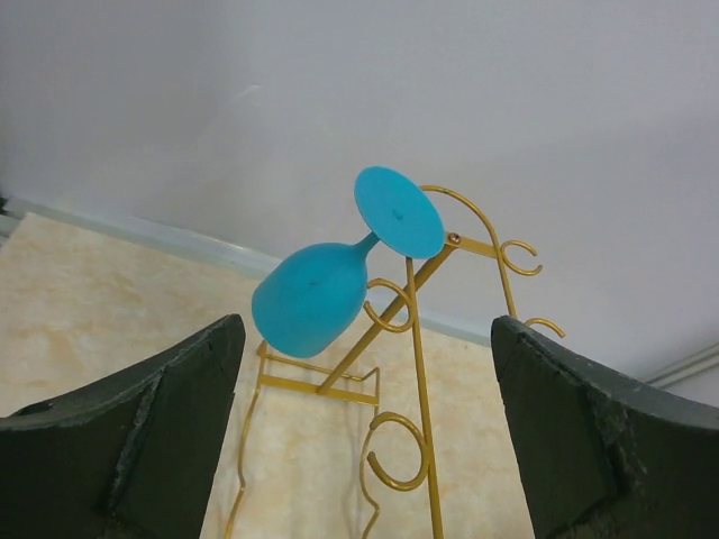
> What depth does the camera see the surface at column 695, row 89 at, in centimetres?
45.1 cm.
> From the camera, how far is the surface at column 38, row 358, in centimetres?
44.6 cm.
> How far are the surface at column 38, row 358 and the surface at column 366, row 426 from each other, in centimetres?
37.8 cm.
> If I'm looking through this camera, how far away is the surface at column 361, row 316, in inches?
26.7 in.
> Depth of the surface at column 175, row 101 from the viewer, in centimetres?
45.9 cm.
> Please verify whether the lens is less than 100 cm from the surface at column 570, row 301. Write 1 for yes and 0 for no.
1
